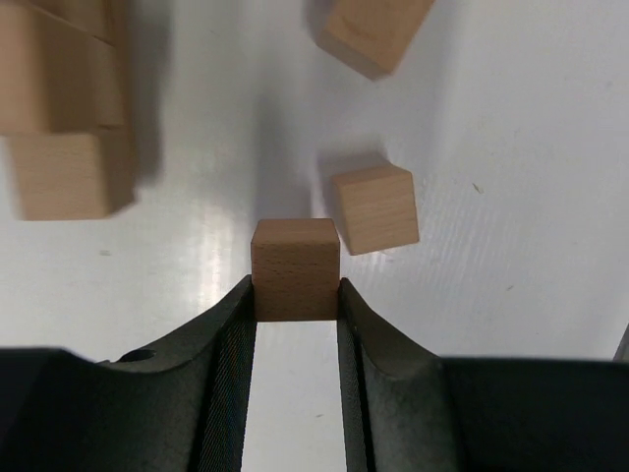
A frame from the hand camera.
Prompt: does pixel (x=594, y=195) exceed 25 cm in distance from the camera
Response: Nope

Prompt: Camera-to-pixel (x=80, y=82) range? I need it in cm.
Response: 11.2 cm

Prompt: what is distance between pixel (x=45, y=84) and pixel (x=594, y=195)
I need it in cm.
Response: 22.7 cm

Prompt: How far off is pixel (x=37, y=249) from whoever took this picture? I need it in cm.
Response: 17.8 cm

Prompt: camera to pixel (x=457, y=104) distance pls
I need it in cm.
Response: 17.1 cm

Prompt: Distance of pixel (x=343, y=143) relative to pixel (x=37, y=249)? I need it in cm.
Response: 15.0 cm

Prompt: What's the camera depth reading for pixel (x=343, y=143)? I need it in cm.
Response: 17.3 cm

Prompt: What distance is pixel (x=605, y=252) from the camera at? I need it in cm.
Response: 19.8 cm

